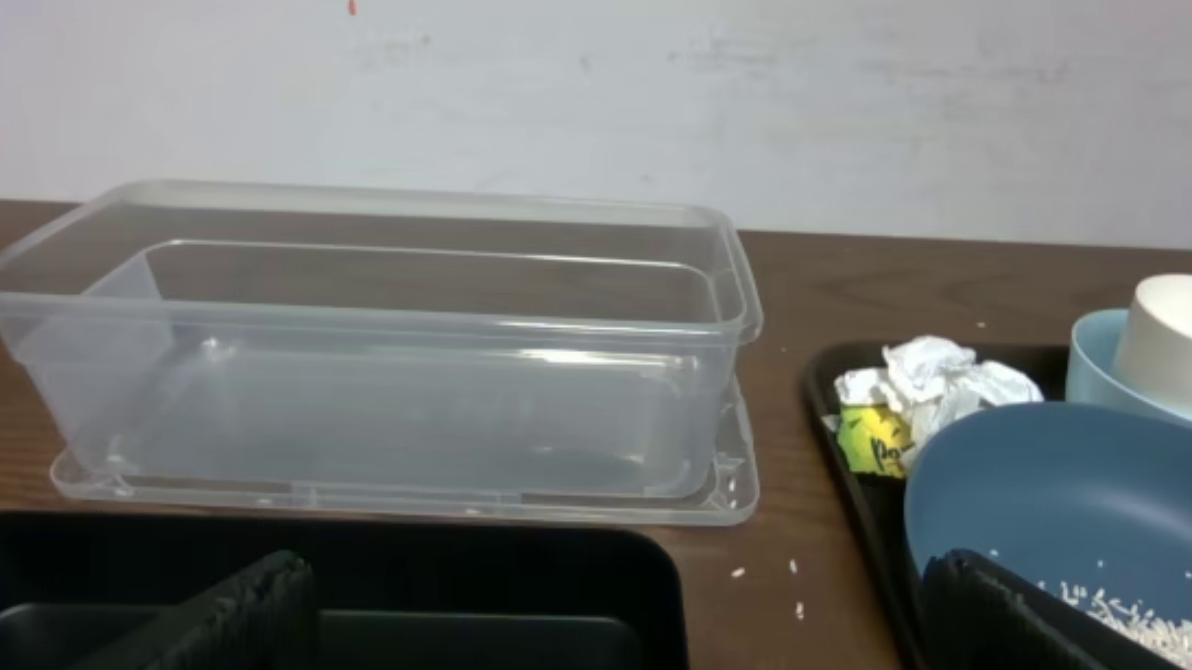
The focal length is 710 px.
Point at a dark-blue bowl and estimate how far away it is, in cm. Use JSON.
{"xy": [1105, 500], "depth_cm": 32.1}
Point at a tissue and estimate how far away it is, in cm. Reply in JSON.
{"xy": [935, 385], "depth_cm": 36.9}
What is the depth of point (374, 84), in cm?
55.4
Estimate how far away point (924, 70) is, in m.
0.553
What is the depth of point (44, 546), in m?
0.260
